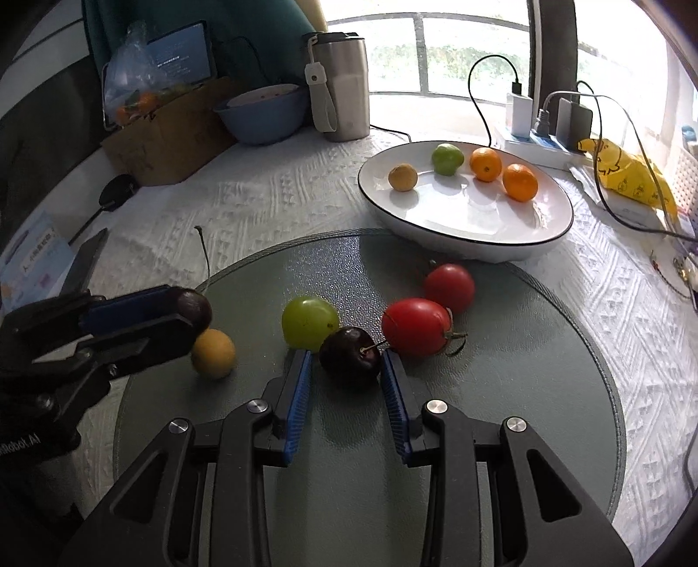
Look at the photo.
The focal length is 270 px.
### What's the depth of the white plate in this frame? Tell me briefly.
Roughly 7.4 in.

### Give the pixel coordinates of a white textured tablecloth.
(261, 192)

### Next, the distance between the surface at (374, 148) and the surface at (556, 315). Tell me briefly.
Close to 11.3 in.

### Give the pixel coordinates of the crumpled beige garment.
I don't see the crumpled beige garment anywhere in the frame.

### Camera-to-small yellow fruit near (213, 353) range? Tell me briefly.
Roughly 4.9 in.

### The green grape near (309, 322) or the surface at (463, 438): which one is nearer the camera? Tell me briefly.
Should be the surface at (463, 438).

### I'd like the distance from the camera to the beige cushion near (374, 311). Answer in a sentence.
I can't find the beige cushion in this picture.

